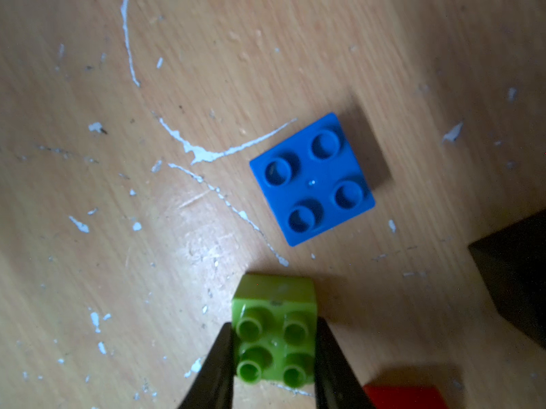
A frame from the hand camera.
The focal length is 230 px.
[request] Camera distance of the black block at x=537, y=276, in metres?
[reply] The depth is 0.073 m.
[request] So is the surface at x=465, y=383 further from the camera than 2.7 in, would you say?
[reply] Yes.
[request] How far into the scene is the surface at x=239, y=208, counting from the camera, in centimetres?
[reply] 9.8 cm or so.
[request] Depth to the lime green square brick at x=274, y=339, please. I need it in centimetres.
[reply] It's roughly 8.4 cm from the lens.
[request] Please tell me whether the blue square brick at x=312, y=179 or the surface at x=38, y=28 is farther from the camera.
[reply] Probably the surface at x=38, y=28.
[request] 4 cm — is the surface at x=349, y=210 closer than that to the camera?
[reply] No.
